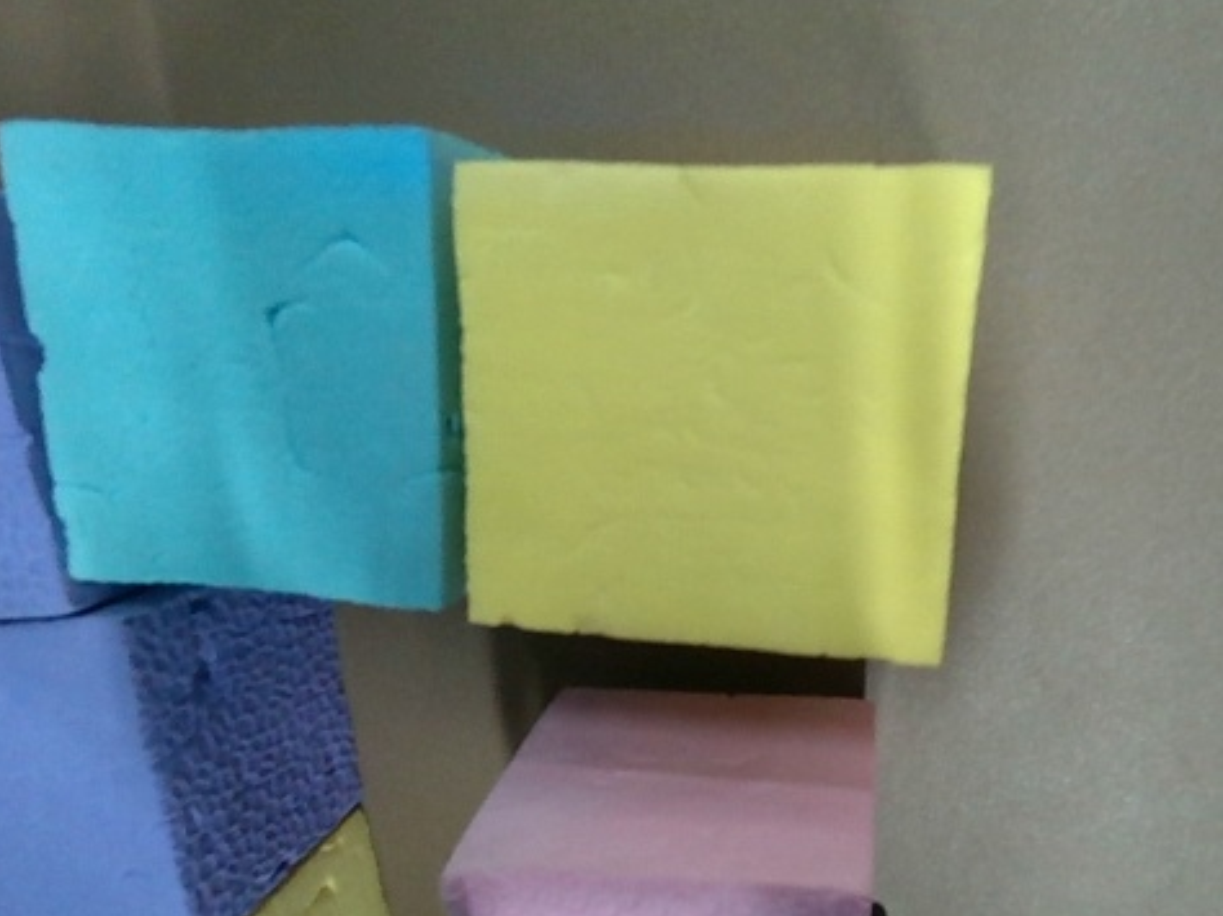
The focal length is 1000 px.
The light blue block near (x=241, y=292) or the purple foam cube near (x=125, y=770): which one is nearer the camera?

That's the light blue block.

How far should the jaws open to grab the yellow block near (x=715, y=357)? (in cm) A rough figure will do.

Around 6 centimetres across.

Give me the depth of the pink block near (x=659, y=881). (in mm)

I'd estimate 128 millimetres.

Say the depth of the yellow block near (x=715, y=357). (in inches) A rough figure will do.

Roughly 5 inches from the viewpoint.

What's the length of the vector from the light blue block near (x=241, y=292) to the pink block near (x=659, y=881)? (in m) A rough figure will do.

I'd say 0.09 metres.

